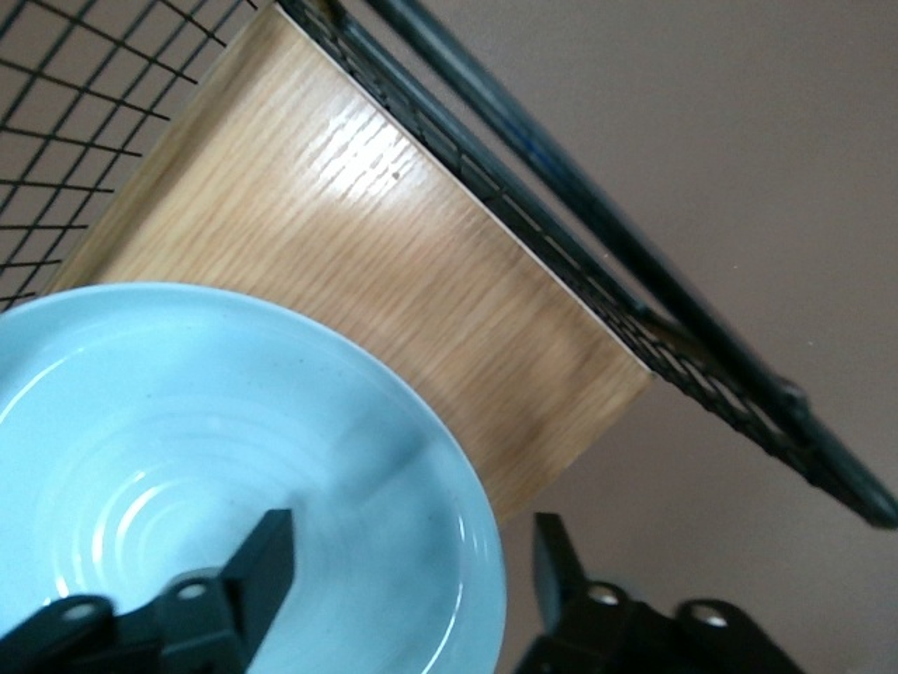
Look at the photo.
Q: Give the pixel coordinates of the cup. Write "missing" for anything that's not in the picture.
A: missing
